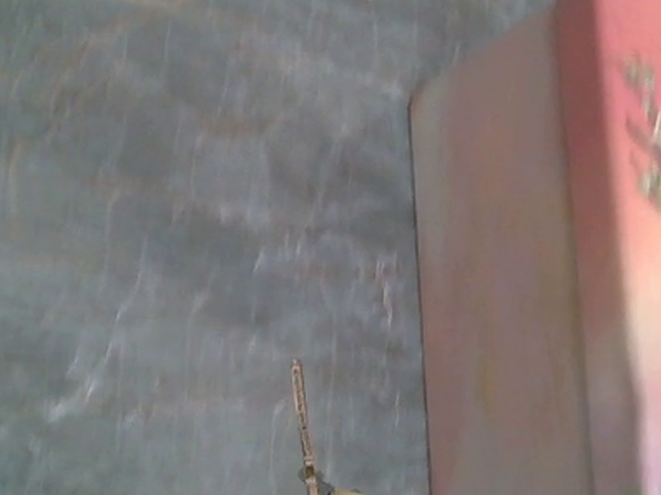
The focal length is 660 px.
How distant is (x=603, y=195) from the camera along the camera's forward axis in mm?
153

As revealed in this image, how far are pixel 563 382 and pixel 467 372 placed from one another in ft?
0.133

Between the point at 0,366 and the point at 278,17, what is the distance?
0.136 meters

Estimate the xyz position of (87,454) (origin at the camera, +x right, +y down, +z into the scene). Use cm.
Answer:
(-6.6, 5.6, 17.0)

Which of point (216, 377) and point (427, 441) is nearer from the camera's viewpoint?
point (216, 377)

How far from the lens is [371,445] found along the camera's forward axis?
0.208 meters

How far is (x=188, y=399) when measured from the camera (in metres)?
0.185

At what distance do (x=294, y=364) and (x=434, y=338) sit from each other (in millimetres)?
49

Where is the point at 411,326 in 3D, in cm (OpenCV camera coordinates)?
(2.7, 2.7, 22.1)

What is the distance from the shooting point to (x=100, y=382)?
0.175 metres

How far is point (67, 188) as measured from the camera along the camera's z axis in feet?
0.589

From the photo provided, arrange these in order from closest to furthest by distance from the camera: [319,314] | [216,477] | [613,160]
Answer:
[613,160] → [216,477] → [319,314]

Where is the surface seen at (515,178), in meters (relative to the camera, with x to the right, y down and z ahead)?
(0.051, -0.019, 0.183)

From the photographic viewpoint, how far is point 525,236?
0.178m

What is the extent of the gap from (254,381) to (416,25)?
0.456 feet

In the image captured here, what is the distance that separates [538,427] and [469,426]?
3.1 cm

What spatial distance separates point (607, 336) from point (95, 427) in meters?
0.132

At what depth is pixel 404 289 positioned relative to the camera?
222mm

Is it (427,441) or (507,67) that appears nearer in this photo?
(507,67)

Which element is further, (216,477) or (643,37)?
(216,477)

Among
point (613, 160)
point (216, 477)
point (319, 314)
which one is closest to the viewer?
point (613, 160)

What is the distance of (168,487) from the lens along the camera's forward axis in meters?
0.178

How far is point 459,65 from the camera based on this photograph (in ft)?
0.690
